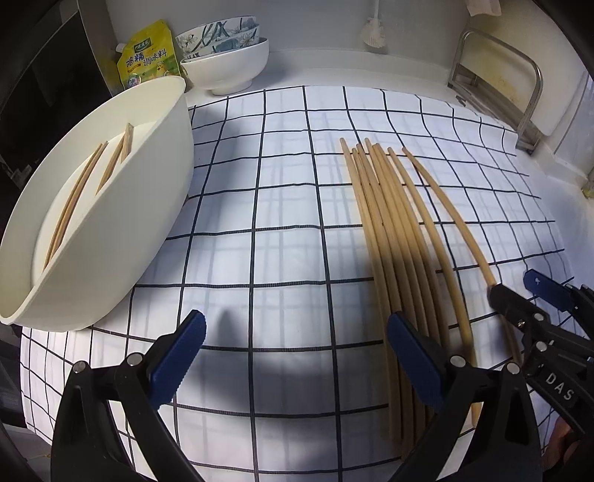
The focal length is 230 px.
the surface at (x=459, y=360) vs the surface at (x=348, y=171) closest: The surface at (x=459, y=360).
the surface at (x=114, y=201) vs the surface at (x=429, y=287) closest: The surface at (x=114, y=201).
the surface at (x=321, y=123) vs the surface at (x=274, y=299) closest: The surface at (x=274, y=299).
